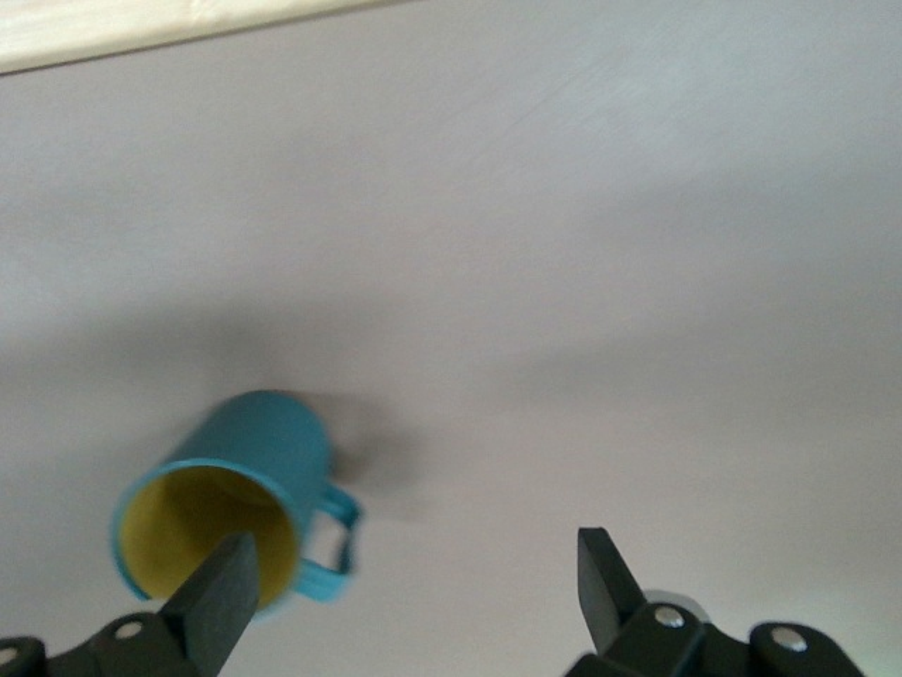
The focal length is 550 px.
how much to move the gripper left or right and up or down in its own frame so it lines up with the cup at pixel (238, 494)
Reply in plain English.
It's 10.6cm to the left and 4.0cm down in the gripper's frame.
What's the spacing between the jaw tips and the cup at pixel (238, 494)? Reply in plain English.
The cup at pixel (238, 494) is 17.4cm away.
